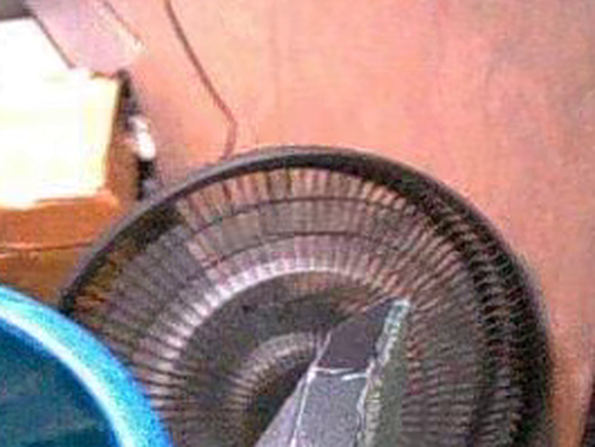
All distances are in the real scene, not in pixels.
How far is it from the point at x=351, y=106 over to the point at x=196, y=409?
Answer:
Just about 247 mm.
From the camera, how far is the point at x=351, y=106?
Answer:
The point at x=351, y=106 sits about 682 mm away.
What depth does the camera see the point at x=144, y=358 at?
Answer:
Close to 578 mm.
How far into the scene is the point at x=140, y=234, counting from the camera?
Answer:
Somewhere near 573 mm.
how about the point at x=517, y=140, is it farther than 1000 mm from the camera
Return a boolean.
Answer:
false
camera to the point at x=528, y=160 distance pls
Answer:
I'd estimate 520 mm.
